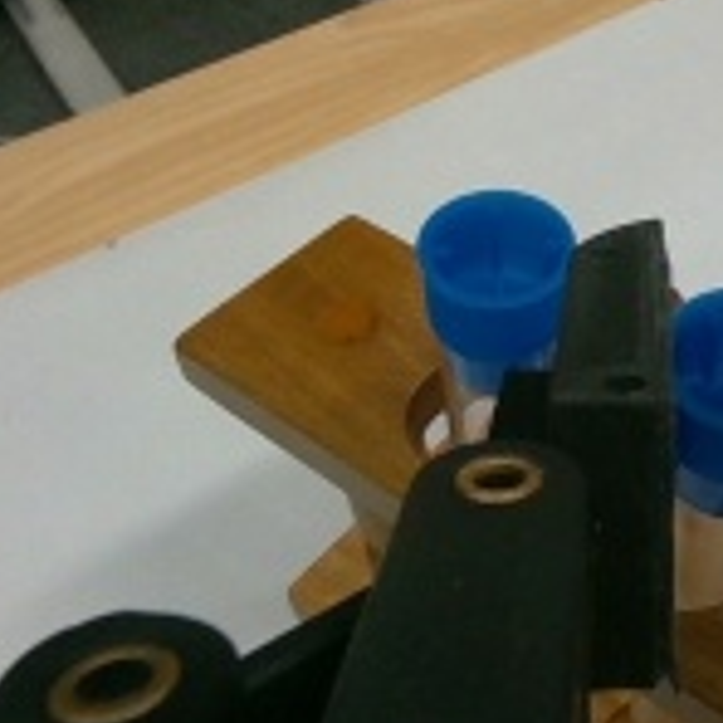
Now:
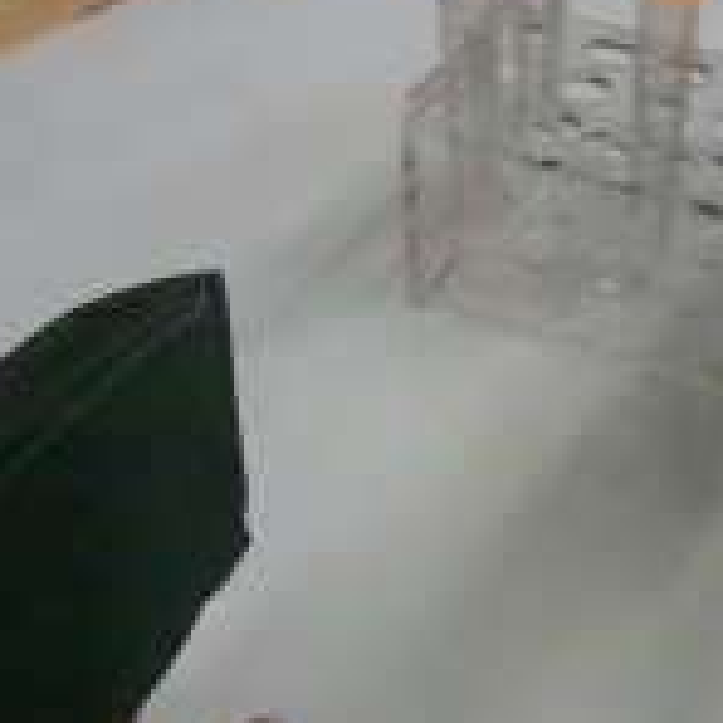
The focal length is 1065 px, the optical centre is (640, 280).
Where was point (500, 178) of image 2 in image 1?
out of view
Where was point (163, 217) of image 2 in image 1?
out of view
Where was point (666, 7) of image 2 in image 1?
out of view
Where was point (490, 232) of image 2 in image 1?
out of view
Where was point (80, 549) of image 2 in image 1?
on the gripper
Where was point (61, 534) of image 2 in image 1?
on the gripper
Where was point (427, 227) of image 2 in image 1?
out of view
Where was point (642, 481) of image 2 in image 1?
out of view
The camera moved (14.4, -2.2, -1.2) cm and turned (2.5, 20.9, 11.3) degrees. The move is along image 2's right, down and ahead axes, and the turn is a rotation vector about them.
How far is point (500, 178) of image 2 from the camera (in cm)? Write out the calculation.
In image 1: out of view, so can't triangulate
Depth ≈ 30.3 cm
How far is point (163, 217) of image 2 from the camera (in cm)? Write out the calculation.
In image 1: out of view, so can't triangulate
Depth ≈ 36.1 cm
